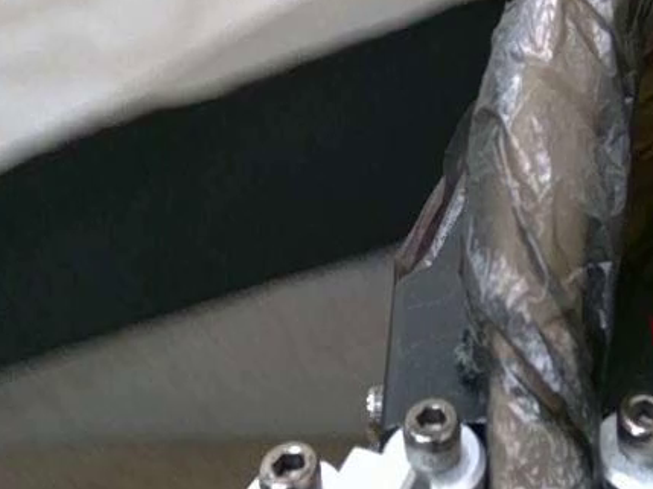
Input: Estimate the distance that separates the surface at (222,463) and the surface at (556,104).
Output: It's about 60.9 centimetres.
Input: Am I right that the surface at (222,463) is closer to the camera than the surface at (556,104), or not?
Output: no
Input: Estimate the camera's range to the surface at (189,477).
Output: Roughly 67.7 centimetres.
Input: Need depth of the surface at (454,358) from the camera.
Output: The depth is 11.1 centimetres.
